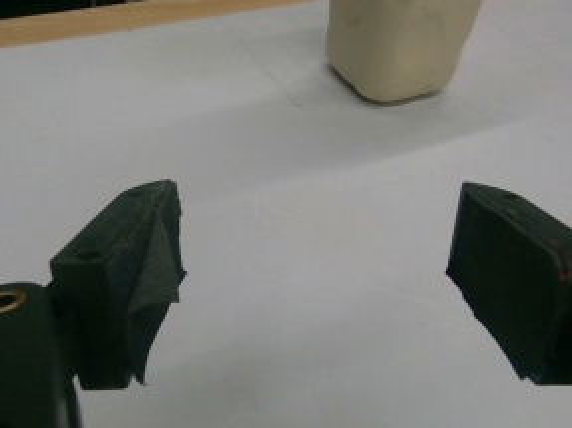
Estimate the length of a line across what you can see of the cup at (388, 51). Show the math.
Real span ≈ 9.4 cm
Endpoints: (327, 51), (461, 51)
Span in pixels = 461 - 327 = 134 px
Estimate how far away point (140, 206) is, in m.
0.095
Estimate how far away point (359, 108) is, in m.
0.310
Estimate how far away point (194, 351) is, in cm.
18.4
